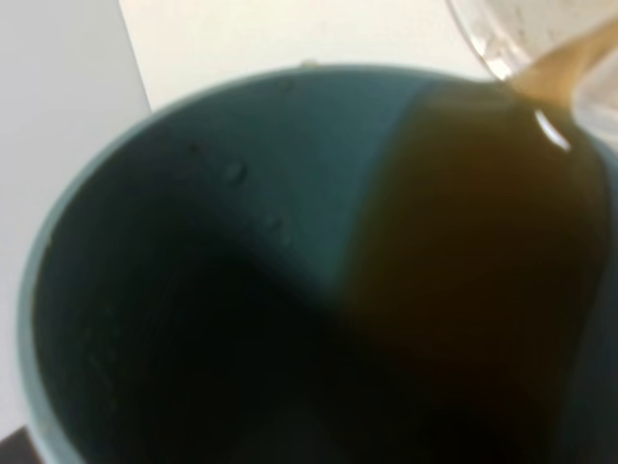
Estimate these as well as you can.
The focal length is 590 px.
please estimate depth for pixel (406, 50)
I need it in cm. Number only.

21.8

